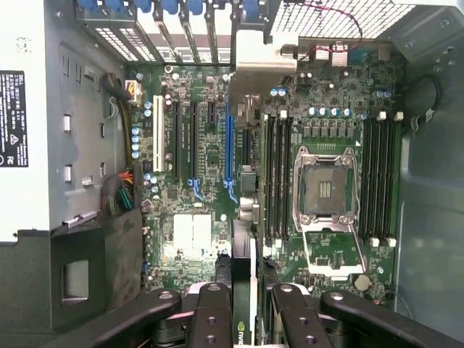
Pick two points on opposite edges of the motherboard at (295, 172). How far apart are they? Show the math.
Physical span ≈ 30.5 cm
Endpoints: (142, 166), (397, 176)
Span in the image = sqrt((397 - 142)^2 + (176 - 166)^2) = 255 px
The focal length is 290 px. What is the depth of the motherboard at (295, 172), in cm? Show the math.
Depth = focal length * physical span / span in the image = 290 * 30.5 / 255 = 34.7 cm
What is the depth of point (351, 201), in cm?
34.3
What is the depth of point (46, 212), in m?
0.195
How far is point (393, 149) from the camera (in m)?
0.337
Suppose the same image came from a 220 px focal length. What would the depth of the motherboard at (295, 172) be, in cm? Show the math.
Depth = focal length * physical span / span in the image = 220 * 30.5 / 255 = 26.3 cm
